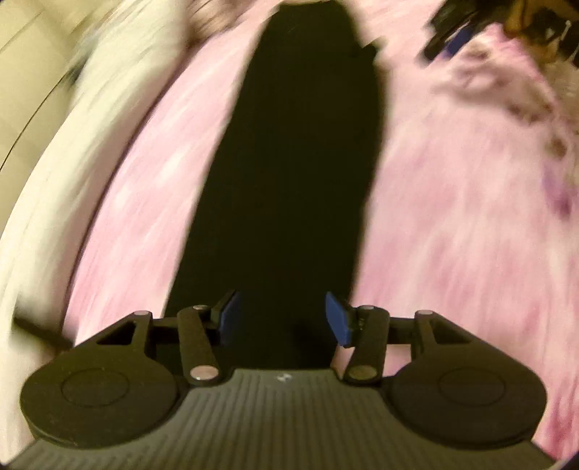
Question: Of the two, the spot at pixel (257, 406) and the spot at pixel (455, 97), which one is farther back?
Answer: the spot at pixel (455, 97)

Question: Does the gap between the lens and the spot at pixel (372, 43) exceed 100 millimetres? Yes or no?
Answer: yes

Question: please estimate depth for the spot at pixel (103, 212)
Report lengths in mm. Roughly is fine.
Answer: 439 millimetres

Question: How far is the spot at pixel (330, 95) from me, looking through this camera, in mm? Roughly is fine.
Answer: 318 millimetres

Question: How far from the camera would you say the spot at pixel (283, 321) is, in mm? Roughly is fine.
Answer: 228 millimetres

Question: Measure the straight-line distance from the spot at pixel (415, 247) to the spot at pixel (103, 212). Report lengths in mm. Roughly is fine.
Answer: 529 millimetres

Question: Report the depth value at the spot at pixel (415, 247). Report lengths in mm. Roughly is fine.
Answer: 209 millimetres

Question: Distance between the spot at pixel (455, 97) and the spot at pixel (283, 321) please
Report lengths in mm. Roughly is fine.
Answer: 322 millimetres

